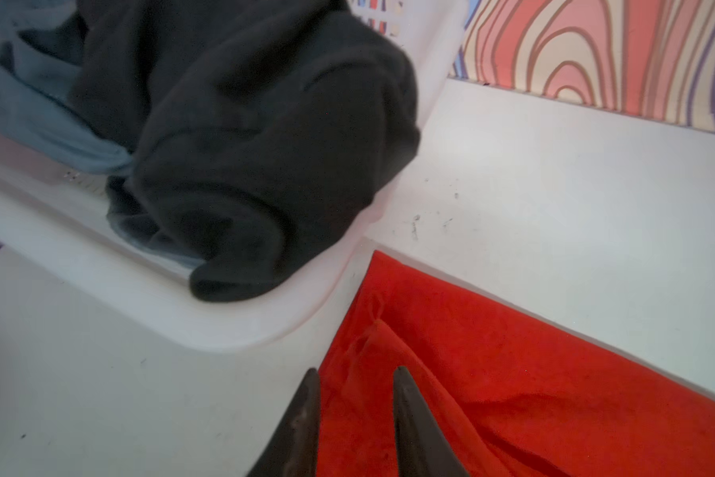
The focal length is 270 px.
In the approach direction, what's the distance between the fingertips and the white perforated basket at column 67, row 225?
31 mm.
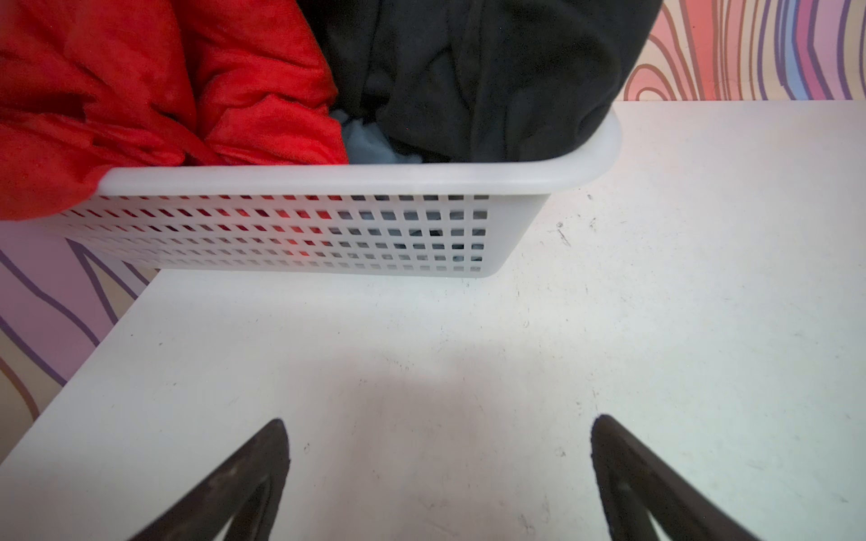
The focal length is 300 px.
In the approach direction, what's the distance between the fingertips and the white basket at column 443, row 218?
71 mm.
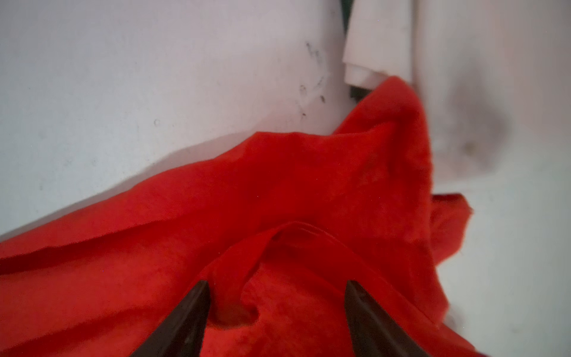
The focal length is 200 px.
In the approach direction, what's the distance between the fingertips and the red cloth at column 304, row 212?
36 mm.
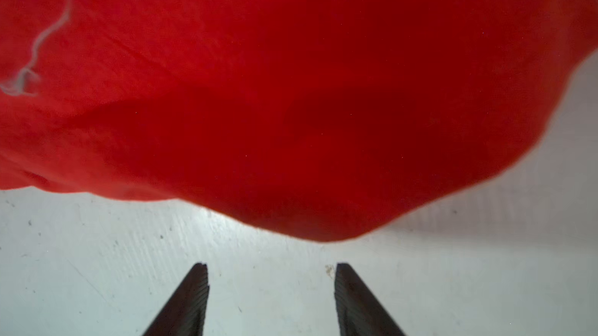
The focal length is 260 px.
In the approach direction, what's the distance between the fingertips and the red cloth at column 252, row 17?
41 mm.
